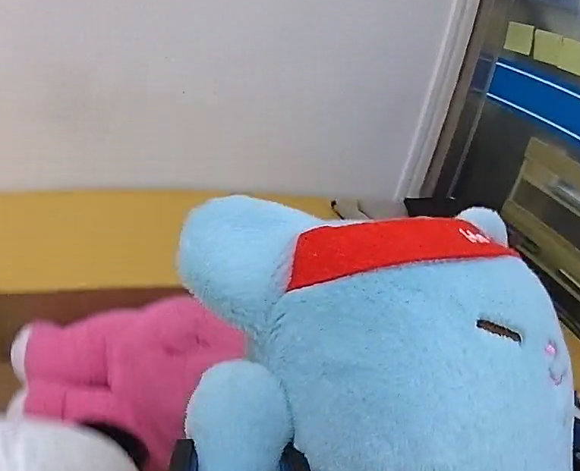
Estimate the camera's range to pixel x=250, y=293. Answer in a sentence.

Seen from the camera, pixel x=250, y=293 lies at a depth of 117 mm.

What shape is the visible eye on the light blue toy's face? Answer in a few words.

A short, narrow slit

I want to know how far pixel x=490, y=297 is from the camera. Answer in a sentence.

The distance from the camera to pixel x=490, y=297 is 101 mm.

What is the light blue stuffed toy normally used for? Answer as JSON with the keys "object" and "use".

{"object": "light blue stuffed toy", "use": "playing, cuddling or decoration"}

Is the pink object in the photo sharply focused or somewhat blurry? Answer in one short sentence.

The pink object looks somewhat blurry.

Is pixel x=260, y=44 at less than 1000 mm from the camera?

yep

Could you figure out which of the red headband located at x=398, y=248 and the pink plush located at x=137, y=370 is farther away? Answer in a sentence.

Comparing the pink plush located at x=137, y=370 and the red headband located at x=398, y=248, the more distant object is the pink plush.

